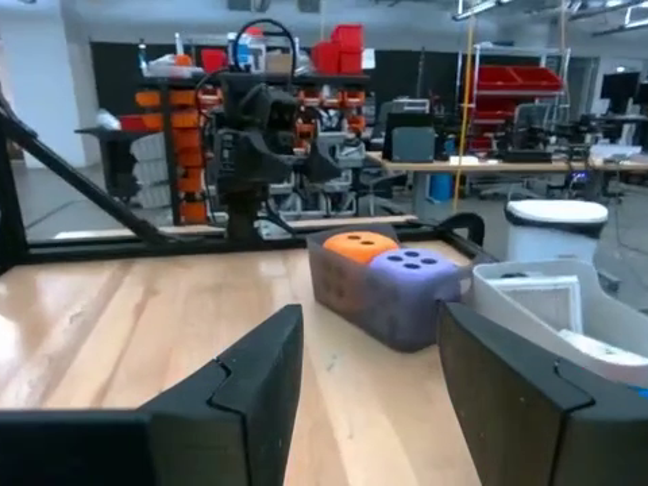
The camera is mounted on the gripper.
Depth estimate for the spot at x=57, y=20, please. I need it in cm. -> 434.9 centimetres
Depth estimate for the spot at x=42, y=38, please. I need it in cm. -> 435.6 centimetres
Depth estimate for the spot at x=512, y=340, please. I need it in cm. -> 8.0 centimetres
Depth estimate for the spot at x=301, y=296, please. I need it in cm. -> 57.9 centimetres
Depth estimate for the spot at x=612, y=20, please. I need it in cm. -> 495.4 centimetres
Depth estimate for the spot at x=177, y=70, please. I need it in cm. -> 243.2 centimetres
